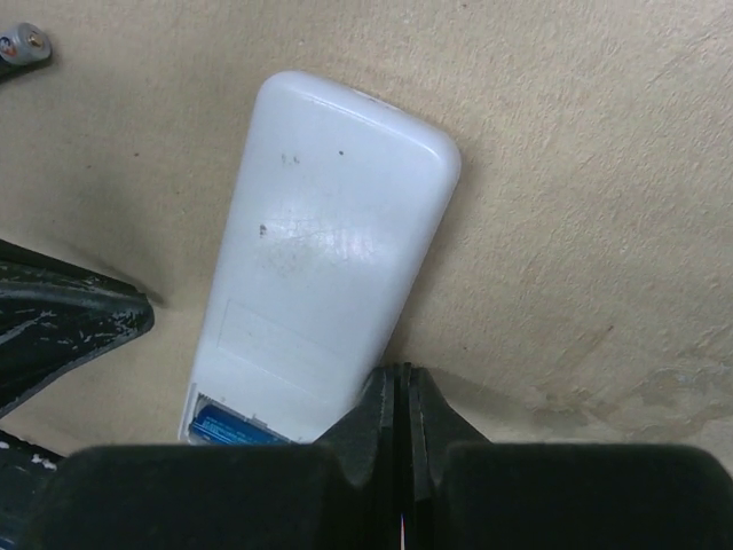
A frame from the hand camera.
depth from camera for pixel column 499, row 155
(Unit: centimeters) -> 12.7 cm.
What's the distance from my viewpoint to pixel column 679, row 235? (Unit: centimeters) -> 11.9 cm.
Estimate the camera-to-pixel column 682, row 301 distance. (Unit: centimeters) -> 12.3 cm.
